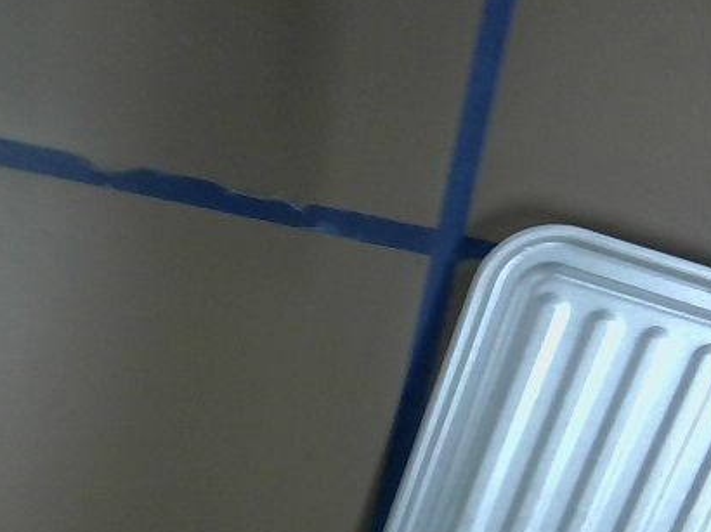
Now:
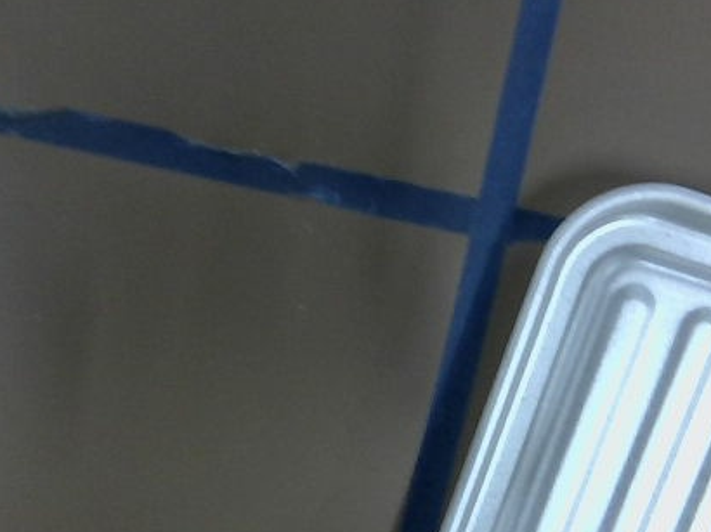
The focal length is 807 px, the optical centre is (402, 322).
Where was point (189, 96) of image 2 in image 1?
[229, 158]
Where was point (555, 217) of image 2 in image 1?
[491, 242]
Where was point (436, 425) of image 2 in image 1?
[408, 389]
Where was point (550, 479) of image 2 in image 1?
[490, 429]
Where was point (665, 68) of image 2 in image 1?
[573, 133]
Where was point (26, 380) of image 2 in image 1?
[124, 354]
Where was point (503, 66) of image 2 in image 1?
[452, 134]
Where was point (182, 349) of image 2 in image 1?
[229, 334]
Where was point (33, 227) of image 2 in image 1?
[125, 251]
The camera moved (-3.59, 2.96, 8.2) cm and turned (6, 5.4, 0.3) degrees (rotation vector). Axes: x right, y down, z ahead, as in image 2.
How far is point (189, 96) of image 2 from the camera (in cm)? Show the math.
In image 1: (229, 158)
Lens distortion: small
With the camera's turn undone = (229, 158) rotated by (-6, -5.4, -0.3) degrees = (150, 243)
Parallax in y = 243 - 96 = 147 px
Pixels from centre = 243 - 322 = -79 px
Depth = (focal length * move down - pixels from centre * move ahead) / parallax = (807 * 2.96 - (-79) * 8.2) / 147 = (2388.72 - (-647.8)) / 147 = 3036.52 / 147 = 20.7 cm
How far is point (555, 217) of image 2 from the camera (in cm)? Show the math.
In image 1: (491, 242)
Lens distortion: small
With the camera's turn undone = (491, 242) rotated by (-6, -5.4, -0.3) degrees = (414, 327)
Parallax in x = 414 - 555 = -141 px
Pixels from centre = 414 - 402 = 12 px
Depth = (focal length * move right - pixels from centre * move ahead) / parallax = (807 * (-3.59) - 12 * 8.2) / (-141) = (-2897.13 - 98.4) / (-141) = -2995.53 / (-141) = 21.2 cm
